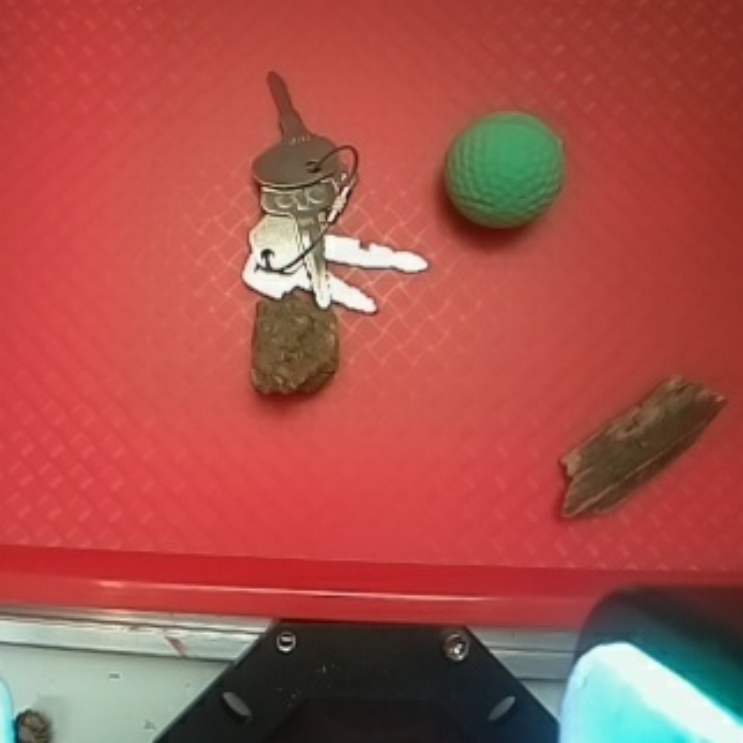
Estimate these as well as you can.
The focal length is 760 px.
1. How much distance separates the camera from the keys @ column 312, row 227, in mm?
301
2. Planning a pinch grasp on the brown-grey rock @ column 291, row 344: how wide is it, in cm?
3.3
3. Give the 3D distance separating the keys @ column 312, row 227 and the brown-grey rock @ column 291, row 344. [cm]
4.9
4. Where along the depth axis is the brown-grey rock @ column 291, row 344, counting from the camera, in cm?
29.0
